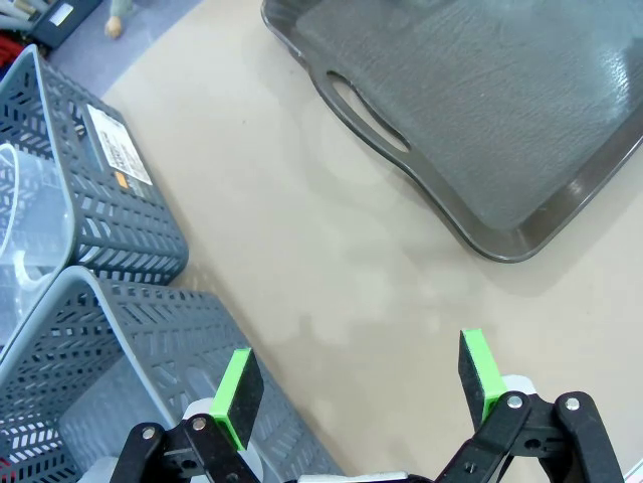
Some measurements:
Input: Tell me the distance from the viewpoint to the grey woven basket at (111, 216).
A: 5.1 inches B: 3.3 inches C: 7.7 inches D: 11.7 inches
Output: C
Input: Tell me the distance from the viewpoint to the tray at (502, 122).
A: 6.1 inches B: 8.9 inches
Output: B
Input: Tell me the distance from the viewpoint to the point at (538, 465).
A: 11.8 inches B: 17.6 inches C: 7.9 inches D: 5.3 inches
Output: C
Input: Tell me the distance from the viewpoint to the point at (163, 438).
A: 0.5 inches B: 3.5 inches C: 1.8 inches D: 0.9 inches
Output: B
